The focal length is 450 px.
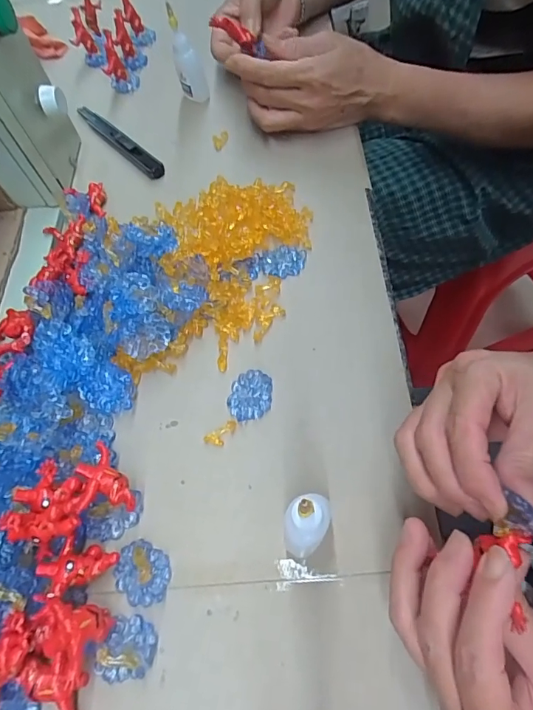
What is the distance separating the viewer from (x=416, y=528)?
8.58 inches

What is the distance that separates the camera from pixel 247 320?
0.355m

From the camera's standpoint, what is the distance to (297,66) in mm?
382

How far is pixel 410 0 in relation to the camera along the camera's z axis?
1.478 ft

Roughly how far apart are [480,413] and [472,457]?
0.022m

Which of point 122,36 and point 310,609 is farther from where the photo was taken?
point 122,36

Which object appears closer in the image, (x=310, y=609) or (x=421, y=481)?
(x=421, y=481)

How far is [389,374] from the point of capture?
326mm

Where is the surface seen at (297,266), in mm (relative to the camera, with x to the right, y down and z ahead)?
(27, -76, 376)

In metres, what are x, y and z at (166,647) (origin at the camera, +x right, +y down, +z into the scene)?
(-0.057, 0.167, 0.267)

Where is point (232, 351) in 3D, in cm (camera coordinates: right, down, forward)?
(-2.6, -0.3, 34.5)

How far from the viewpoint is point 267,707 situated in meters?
0.250

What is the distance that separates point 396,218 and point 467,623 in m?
0.468

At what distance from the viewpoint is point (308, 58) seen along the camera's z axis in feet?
1.252

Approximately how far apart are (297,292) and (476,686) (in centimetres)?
27.0

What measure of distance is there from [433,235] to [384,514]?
39.5 cm

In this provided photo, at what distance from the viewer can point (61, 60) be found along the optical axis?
1.800 feet

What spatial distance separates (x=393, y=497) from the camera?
0.932 ft

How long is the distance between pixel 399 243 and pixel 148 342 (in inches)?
15.42

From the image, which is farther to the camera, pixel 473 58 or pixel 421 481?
pixel 473 58

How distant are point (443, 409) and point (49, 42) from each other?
24.73 inches

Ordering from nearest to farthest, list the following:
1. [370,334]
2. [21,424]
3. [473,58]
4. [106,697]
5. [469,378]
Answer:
[469,378]
[106,697]
[21,424]
[370,334]
[473,58]

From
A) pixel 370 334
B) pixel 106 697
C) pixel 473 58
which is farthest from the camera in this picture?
pixel 473 58
